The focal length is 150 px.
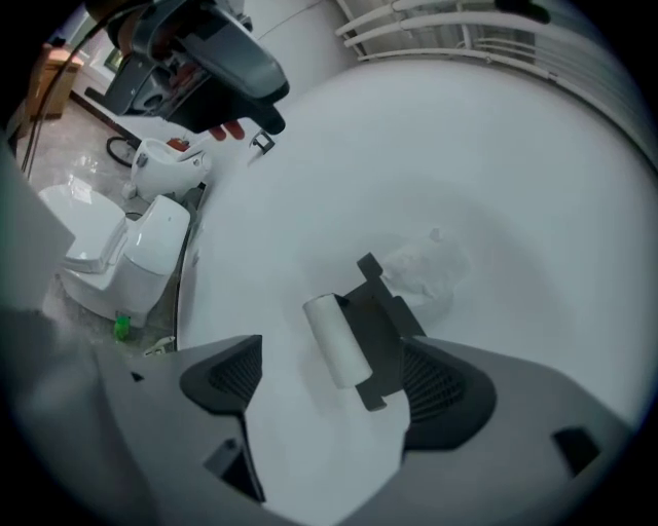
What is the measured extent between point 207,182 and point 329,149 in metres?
2.21

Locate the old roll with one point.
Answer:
[337,338]

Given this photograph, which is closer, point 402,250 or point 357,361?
point 357,361

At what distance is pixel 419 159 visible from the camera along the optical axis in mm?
266

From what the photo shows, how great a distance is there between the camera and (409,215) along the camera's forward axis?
24.2 cm

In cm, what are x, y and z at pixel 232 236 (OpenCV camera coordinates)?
(-37.0, -9.1, 54.1)

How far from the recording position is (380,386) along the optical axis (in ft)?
0.57

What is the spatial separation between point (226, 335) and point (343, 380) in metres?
0.41

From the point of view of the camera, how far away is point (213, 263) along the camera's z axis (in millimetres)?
563

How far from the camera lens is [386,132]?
34.5 centimetres

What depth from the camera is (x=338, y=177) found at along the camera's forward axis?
1.187 ft

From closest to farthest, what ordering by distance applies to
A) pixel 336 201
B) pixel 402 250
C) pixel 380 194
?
pixel 402 250 → pixel 380 194 → pixel 336 201

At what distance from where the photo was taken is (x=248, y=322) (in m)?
0.34

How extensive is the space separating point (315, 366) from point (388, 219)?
283 millimetres

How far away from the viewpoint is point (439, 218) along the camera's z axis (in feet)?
0.70

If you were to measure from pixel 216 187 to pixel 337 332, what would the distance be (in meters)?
1.60

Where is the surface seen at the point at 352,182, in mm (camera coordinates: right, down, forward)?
(54, -180, 333)

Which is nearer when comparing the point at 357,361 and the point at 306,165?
the point at 357,361
